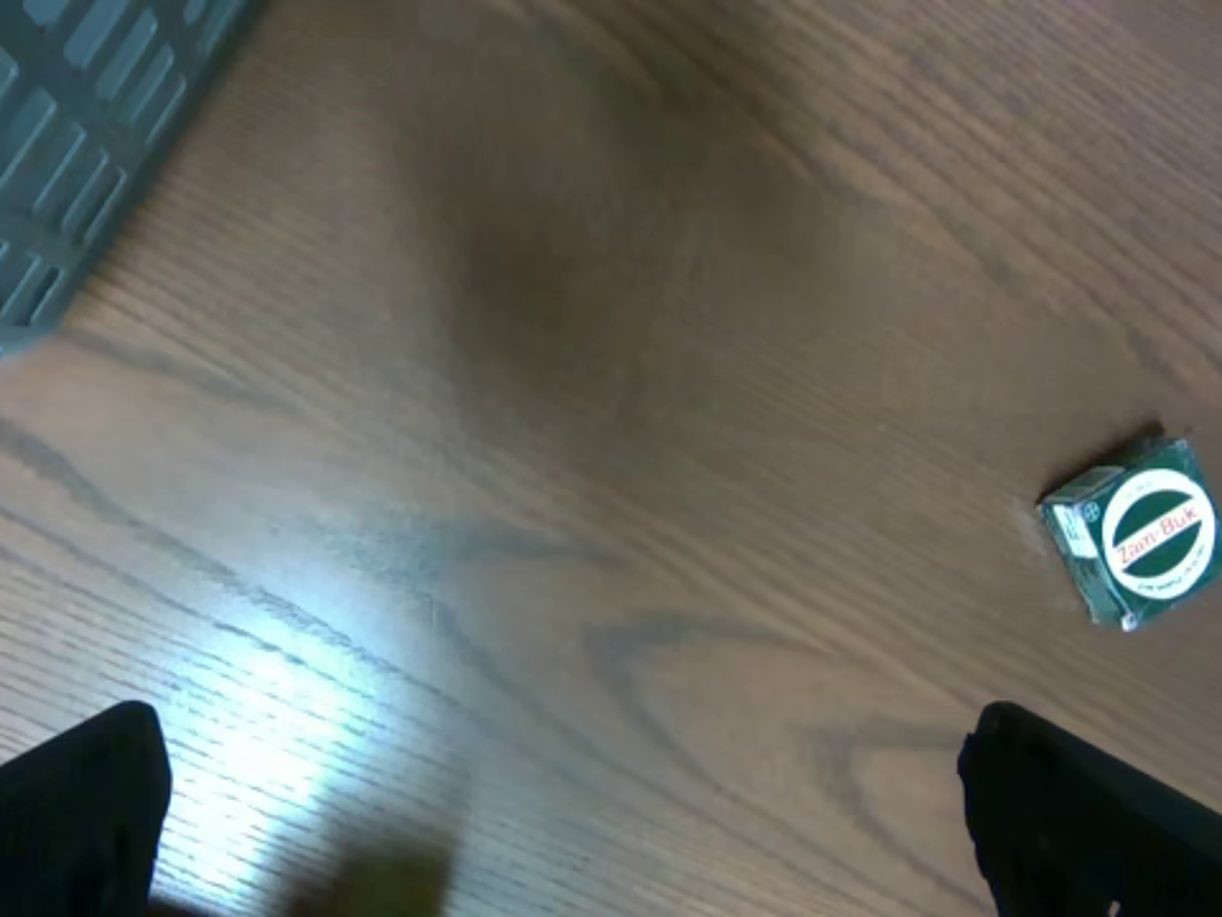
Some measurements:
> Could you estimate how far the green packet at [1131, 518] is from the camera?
13.8 inches
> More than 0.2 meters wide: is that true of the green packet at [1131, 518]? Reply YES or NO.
NO
